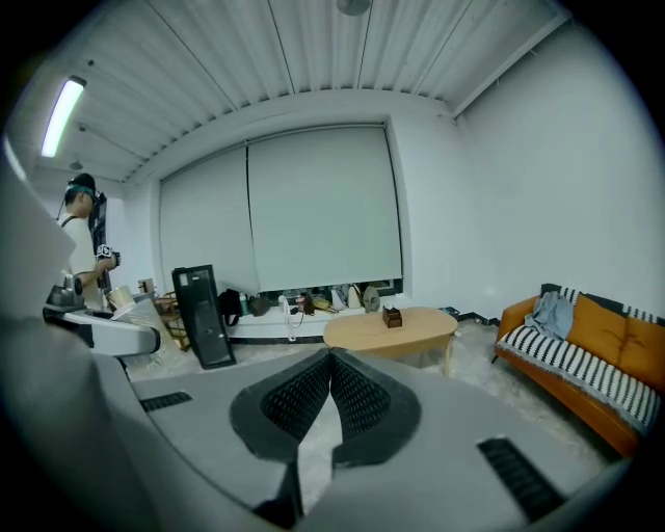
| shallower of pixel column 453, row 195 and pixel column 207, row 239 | Pixel column 453, row 195. |
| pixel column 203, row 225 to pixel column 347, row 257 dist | 1.98 metres. |
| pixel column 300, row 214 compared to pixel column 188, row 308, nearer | Pixel column 188, row 308. |
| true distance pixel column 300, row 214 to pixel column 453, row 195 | 1.80 metres. |
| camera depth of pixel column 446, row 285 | 1.55 metres. |
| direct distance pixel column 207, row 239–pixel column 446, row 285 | 3.03 metres. |
